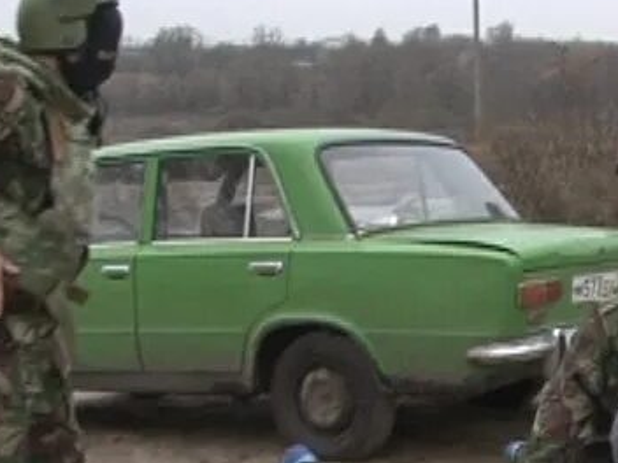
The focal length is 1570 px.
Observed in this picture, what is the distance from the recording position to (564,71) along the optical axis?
1527cm

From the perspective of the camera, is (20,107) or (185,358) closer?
(20,107)

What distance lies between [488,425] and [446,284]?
1.42 metres

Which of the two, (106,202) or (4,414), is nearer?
(4,414)

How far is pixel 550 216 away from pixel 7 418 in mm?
11138

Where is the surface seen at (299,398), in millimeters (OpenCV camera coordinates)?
(-44, 758, 7107)

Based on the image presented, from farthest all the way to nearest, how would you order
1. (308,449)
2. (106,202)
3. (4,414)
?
(106,202)
(308,449)
(4,414)

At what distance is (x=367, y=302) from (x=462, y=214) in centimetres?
87

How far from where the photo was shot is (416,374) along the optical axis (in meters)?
6.70

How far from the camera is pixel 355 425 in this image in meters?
6.95

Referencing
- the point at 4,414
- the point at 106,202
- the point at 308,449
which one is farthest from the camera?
the point at 106,202

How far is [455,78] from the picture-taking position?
75.0 ft

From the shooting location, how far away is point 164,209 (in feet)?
25.0

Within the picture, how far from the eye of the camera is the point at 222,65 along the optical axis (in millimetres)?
34373

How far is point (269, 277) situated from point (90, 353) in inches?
44.7

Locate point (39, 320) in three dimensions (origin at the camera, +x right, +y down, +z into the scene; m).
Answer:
(-0.74, 0.25, 4.44)

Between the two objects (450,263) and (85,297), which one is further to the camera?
(450,263)

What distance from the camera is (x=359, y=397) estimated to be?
6.91 meters

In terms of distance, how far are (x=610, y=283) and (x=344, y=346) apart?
121 centimetres

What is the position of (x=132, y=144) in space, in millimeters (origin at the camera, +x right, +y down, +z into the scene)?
(-863, -425, 7869)

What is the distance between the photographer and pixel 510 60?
53.7 feet

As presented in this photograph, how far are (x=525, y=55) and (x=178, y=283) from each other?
933cm

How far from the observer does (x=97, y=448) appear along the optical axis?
305 inches
